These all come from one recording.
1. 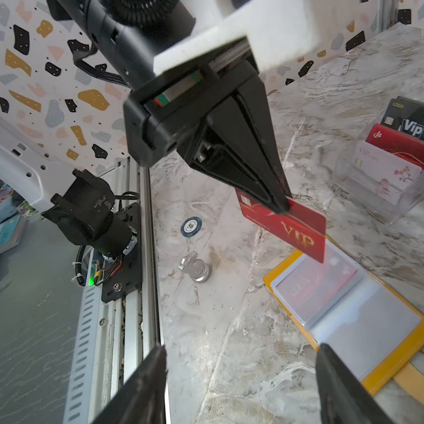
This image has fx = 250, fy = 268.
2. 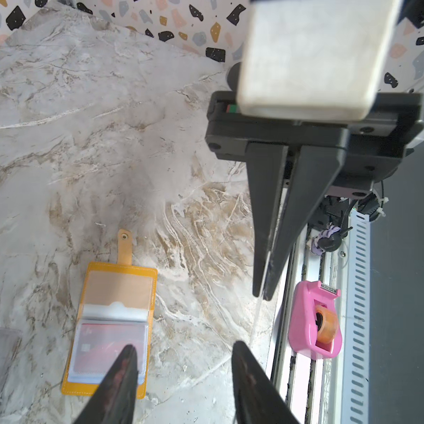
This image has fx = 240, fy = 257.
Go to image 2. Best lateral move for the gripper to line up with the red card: left.
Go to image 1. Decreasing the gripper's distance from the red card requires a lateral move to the right.
